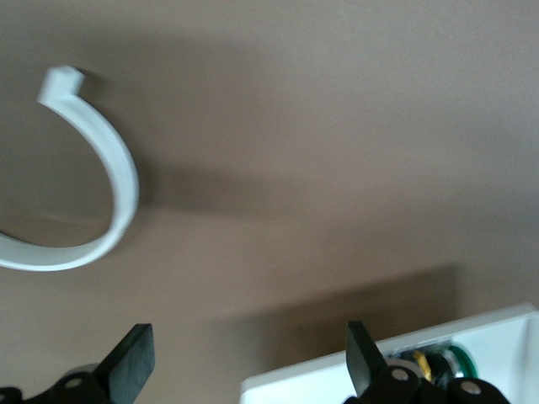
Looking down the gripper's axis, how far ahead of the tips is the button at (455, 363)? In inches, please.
5.2
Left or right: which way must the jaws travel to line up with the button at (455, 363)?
right
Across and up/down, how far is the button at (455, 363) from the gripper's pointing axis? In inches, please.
right: 7.2 and down: 3.9
